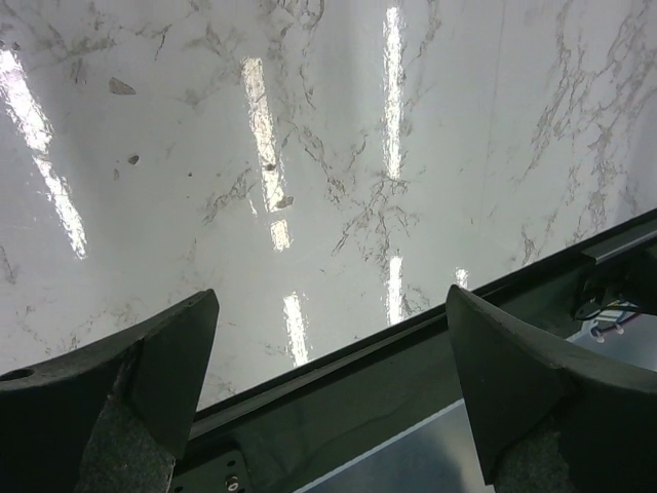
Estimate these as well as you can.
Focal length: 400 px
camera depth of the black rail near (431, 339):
38 cm.
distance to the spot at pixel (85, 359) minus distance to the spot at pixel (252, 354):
-21 cm.
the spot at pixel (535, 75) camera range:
30 cm.
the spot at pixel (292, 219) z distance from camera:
26 cm.
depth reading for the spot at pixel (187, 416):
12 cm.
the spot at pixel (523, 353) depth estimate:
9 cm.
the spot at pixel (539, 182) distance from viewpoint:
36 cm.
